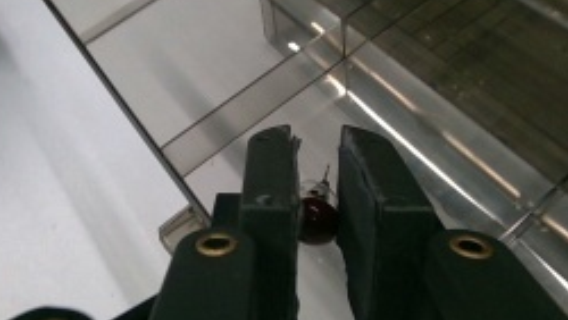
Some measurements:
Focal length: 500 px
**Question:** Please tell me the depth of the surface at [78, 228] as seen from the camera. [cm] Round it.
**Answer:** Roughly 21 cm from the viewpoint.

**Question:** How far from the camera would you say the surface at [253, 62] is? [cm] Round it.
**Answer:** That's 25 cm.

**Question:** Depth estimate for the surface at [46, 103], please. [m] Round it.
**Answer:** It's roughly 0.25 m from the lens.

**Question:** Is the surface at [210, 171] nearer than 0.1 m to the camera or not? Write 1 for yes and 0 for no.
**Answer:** 0

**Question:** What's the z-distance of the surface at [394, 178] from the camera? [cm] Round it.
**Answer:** Somewhere near 8 cm.

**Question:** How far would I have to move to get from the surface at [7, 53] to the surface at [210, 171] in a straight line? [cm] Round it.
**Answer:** Looks like 15 cm.

